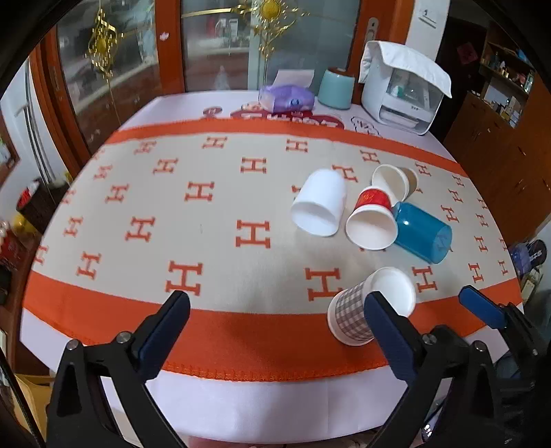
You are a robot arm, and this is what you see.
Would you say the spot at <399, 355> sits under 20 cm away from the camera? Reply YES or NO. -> YES
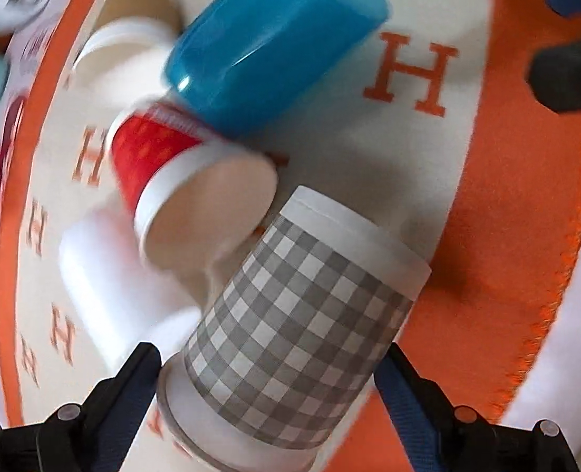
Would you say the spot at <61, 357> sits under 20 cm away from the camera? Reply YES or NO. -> NO
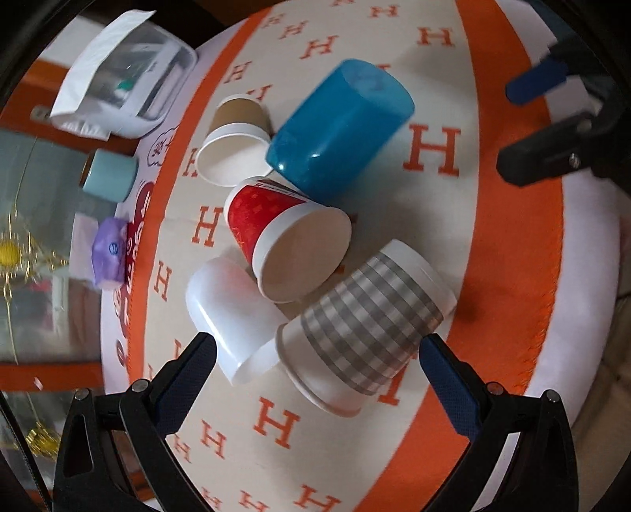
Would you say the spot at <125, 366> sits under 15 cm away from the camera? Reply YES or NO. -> NO
